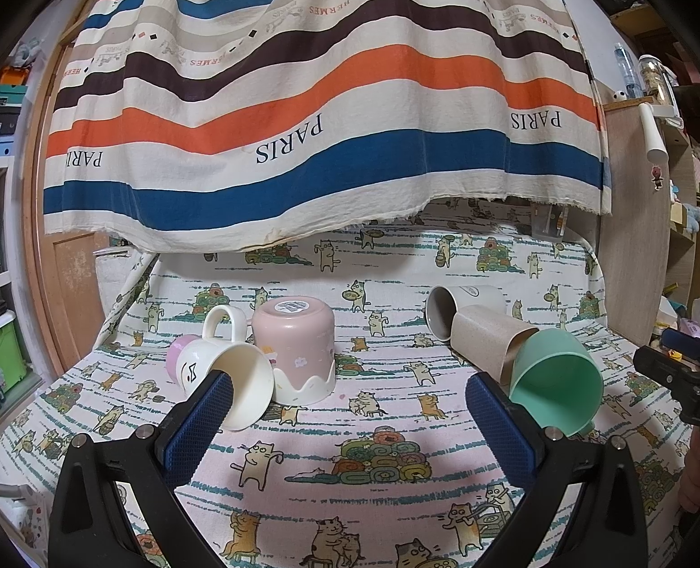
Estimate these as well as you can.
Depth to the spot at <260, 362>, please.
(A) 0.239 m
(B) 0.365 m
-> A
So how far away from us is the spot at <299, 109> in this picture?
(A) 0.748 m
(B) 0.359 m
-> B
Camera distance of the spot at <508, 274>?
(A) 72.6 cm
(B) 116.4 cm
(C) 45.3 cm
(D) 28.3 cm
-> C
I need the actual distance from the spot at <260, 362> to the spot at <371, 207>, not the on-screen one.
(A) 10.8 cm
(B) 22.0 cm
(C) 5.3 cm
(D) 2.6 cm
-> B
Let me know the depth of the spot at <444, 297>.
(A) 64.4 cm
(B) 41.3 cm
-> B
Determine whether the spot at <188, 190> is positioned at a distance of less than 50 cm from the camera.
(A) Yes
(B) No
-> A
